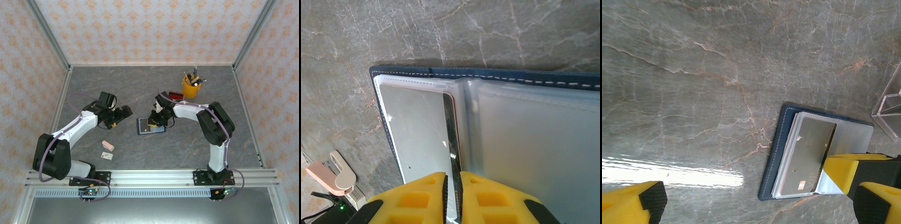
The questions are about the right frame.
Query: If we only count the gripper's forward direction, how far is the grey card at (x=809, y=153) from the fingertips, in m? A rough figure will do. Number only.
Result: 0.10
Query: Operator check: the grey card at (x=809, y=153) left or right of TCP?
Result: right
